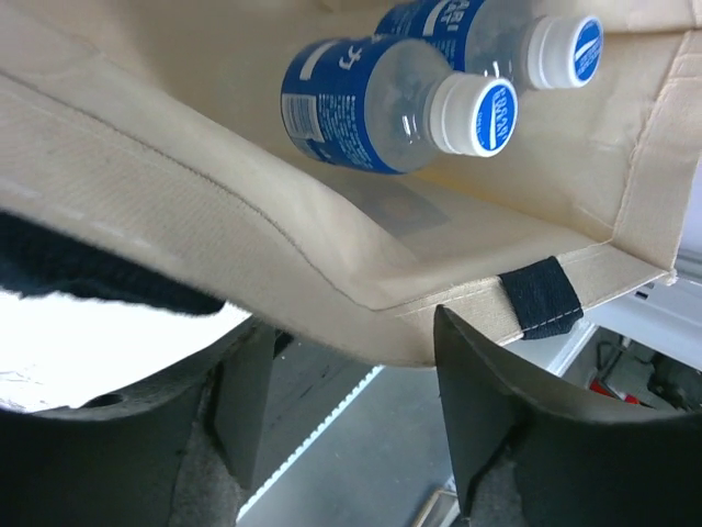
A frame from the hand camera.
Need depth of the spot at (x=471, y=321) from the camera.
around 16 centimetres
Need depth of the spot at (x=421, y=217) from the camera.
around 24 centimetres
Need depth of the spot at (x=511, y=356) from the camera.
around 10 centimetres
Need depth of the spot at (x=304, y=399) from the camera.
around 44 centimetres
Need depth of the spot at (x=373, y=101) from the camera.
around 18 centimetres
Need depth of the spot at (x=194, y=371) from the camera.
around 9 centimetres
In this picture, how far from the camera is the spot at (x=303, y=96)?
around 21 centimetres
